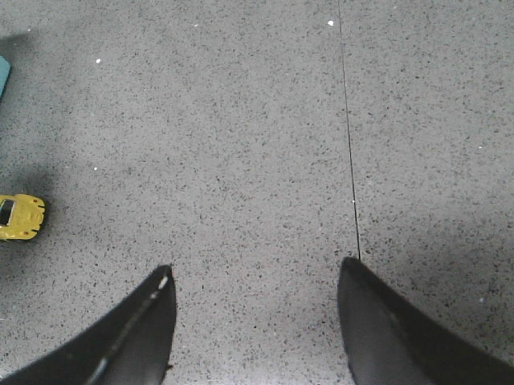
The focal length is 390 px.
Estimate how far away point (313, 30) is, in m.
0.39
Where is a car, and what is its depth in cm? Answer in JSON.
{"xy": [22, 210], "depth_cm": 38.9}
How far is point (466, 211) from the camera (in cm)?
29.0
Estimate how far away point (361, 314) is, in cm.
9.4
